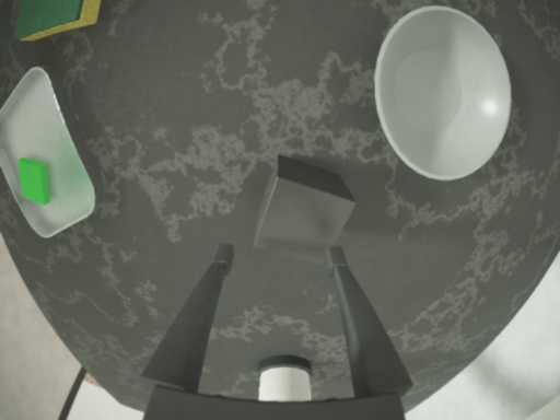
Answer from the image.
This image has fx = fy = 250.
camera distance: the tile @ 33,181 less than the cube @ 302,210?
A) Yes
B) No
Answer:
B)
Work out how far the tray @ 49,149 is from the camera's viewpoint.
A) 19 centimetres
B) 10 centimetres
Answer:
A)
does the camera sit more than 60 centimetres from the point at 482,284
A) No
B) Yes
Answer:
A)
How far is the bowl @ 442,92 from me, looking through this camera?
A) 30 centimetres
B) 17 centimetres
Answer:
B)
